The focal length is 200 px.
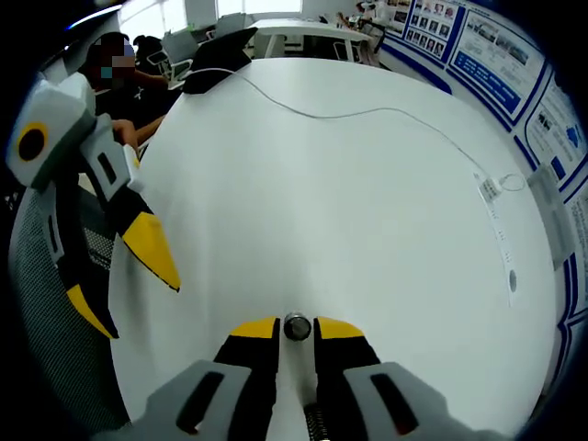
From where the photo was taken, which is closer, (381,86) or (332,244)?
(332,244)

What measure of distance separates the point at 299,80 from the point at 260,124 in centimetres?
19.0

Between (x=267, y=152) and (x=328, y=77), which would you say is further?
(x=328, y=77)

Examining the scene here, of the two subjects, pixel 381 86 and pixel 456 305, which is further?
pixel 381 86

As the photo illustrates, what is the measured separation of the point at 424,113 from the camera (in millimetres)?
322

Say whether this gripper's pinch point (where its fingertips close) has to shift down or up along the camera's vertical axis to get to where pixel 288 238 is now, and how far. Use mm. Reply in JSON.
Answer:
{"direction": "up", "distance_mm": 51}

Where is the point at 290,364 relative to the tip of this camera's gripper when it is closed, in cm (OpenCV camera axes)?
(-1.0, 5.1, 0.6)

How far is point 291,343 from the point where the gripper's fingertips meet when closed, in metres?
0.038

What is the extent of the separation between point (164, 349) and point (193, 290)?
0.233 ft

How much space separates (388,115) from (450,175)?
156mm

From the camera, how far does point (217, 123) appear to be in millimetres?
250

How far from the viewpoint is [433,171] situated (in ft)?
0.769

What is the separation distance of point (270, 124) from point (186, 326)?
26.8 cm

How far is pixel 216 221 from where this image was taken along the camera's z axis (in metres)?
0.181

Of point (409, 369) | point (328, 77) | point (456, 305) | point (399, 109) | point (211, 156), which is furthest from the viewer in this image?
point (328, 77)

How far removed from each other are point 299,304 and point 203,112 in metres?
0.332

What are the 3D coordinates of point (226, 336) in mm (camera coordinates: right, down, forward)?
(-60, 93, 138)

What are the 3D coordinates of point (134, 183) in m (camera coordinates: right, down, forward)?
(-0.093, -0.025, 0.080)

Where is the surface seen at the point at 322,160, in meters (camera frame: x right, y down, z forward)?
(0.029, -0.080, 0.222)

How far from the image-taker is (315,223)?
0.186 meters

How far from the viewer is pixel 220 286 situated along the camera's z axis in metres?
0.156

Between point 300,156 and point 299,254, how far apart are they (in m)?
0.120

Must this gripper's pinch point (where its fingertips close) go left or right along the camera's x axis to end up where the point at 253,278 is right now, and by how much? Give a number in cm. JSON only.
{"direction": "left", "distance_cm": 4.3}

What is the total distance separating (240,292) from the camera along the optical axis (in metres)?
0.155

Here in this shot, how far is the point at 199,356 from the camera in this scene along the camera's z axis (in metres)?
0.126

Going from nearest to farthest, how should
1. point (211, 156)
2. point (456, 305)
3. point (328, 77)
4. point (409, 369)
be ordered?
point (409, 369) → point (456, 305) → point (211, 156) → point (328, 77)

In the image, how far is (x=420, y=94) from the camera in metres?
0.382
